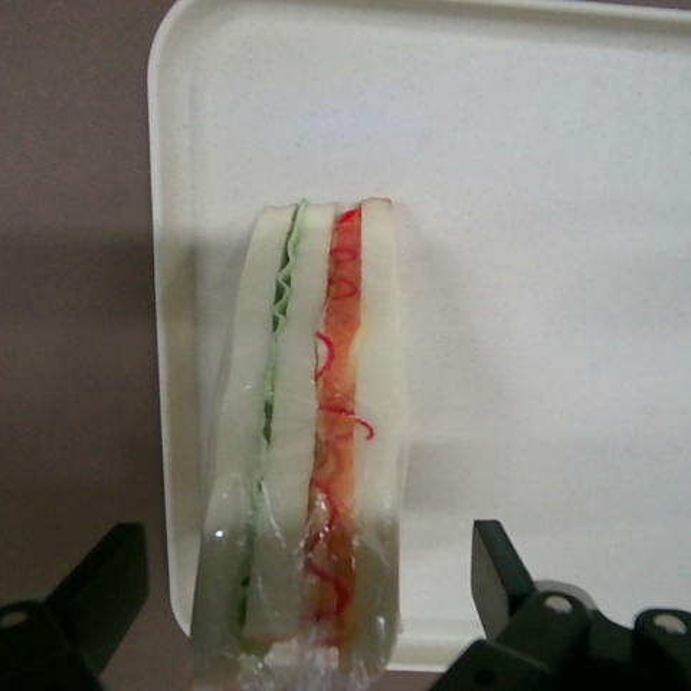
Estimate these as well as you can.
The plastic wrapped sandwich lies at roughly 13.7 centimetres from the camera.
